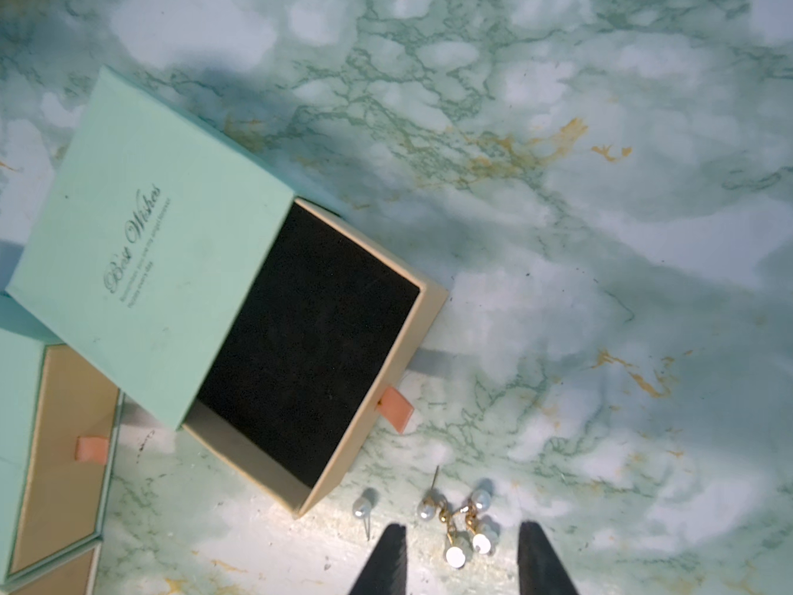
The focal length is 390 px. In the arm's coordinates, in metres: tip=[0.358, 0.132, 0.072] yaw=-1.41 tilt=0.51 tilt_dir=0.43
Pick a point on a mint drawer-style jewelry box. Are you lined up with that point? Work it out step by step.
Mint drawer-style jewelry box: pixel (226, 300)
Where the gripper would land: (475, 464)
Gap right in the picture ≈ -0.083 m
Gap up in the picture ≈ 0.057 m
Picture right, in the arm's axes = (cos(yaw), sin(yaw)) = (cos(-1.41), sin(-1.41)) = (0.160, -0.987)
Picture up, in the arm's axes = (-sin(yaw), cos(yaw)) = (0.987, 0.160)
Move = gap right × picture right + gap up × picture up = -0.083 × (0.160, -0.987) + 0.057 × (0.987, 0.160) = (0.043, 0.091) m
Target = tip + move = (0.358, 0.132) + (0.043, 0.091) = (0.401, 0.223) m
Length of the move = √(0.043² + 0.091²) = 0.101 m
Lined up (within 0.02 m)? 0.101 ≥ 0.02, so no
